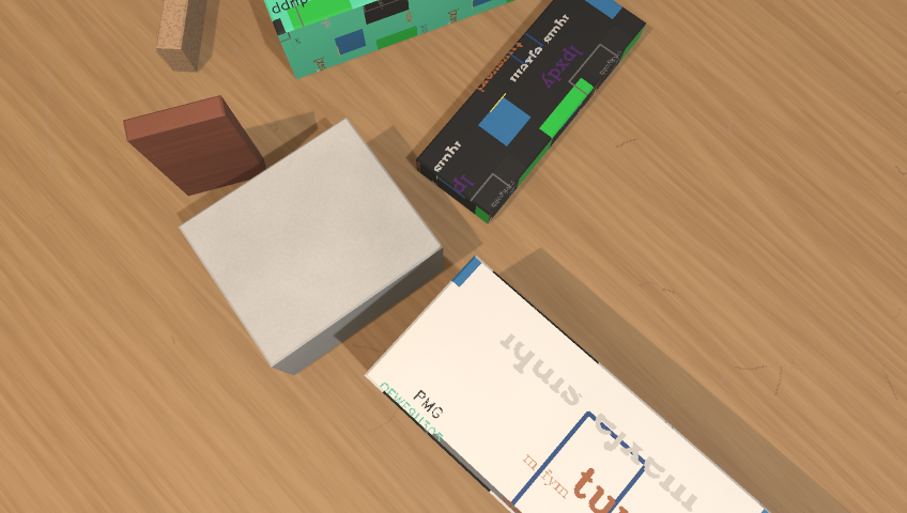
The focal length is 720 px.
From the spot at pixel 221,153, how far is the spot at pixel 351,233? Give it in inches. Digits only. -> 2.4
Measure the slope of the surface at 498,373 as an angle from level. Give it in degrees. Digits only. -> 0
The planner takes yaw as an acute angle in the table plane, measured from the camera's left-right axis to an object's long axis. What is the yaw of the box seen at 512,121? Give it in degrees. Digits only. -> 52
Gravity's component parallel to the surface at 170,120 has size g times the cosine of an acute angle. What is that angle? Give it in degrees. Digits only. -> 89
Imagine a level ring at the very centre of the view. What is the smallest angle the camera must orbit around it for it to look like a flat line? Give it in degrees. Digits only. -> 76
